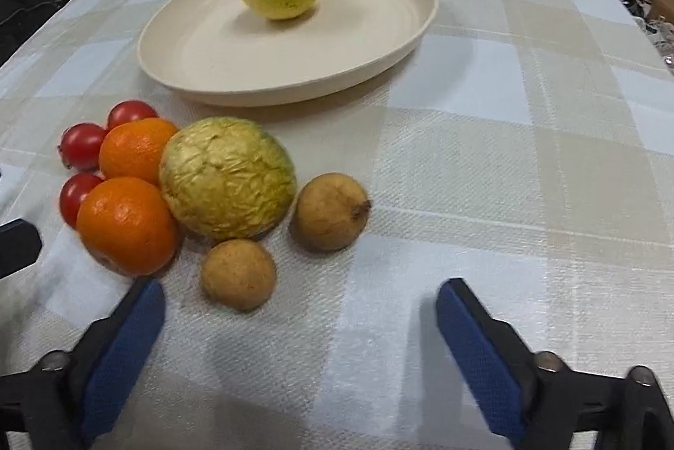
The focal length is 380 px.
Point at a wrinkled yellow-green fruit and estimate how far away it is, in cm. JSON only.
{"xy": [226, 176], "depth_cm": 11.9}
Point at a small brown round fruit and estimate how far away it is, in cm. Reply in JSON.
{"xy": [239, 268], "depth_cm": 12.0}
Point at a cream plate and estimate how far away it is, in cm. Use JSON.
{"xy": [205, 45], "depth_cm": 24.6}
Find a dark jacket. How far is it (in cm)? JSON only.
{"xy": [4, 6], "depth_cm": 56.7}
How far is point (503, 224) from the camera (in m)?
0.134
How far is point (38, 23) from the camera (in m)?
0.664
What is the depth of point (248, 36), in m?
0.244
